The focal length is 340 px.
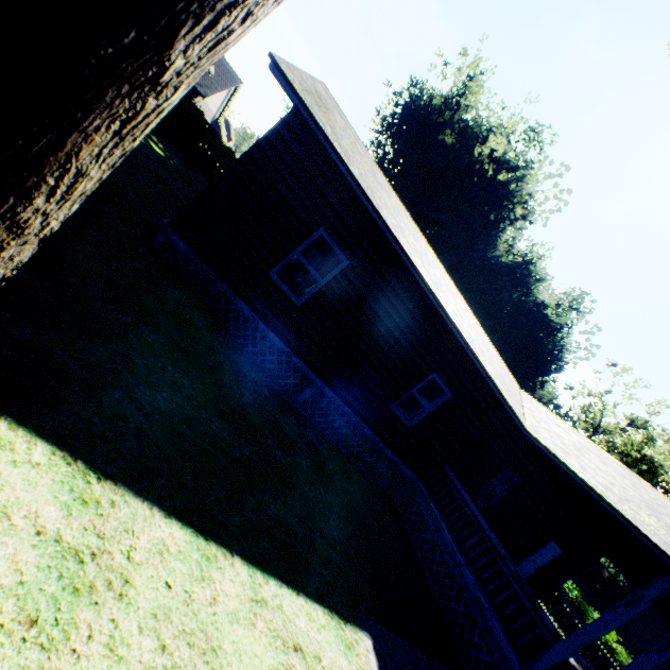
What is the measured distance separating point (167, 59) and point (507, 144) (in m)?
44.6

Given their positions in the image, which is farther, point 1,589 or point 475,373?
point 475,373

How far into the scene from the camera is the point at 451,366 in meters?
9.55

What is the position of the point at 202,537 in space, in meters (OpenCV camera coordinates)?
(-1.51, 2.31, 3.89)

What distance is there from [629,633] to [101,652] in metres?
43.3

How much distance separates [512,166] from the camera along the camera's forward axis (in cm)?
3750

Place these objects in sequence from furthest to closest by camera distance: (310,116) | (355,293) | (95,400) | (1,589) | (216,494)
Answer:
(355,293) > (310,116) > (216,494) > (95,400) > (1,589)

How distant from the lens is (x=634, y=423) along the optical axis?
40.1m

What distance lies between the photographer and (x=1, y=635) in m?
2.14

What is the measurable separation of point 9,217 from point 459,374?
378 inches

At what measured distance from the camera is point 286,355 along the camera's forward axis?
8587 millimetres

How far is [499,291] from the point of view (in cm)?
3947

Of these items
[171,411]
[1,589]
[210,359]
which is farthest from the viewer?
[210,359]

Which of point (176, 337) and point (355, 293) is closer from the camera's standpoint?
point (176, 337)

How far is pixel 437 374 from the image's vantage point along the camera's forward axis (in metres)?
9.56

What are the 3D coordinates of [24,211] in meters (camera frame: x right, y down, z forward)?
(-1.81, -0.72, 1.99)

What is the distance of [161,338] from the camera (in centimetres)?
606

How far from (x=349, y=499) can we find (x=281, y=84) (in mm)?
8477

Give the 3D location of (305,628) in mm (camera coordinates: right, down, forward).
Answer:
(-368, 3642, 4241)

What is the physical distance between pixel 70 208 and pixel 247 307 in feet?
18.7

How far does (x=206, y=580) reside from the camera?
357 cm

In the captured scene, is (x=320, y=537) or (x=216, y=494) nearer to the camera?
(x=216, y=494)

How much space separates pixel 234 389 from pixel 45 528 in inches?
169
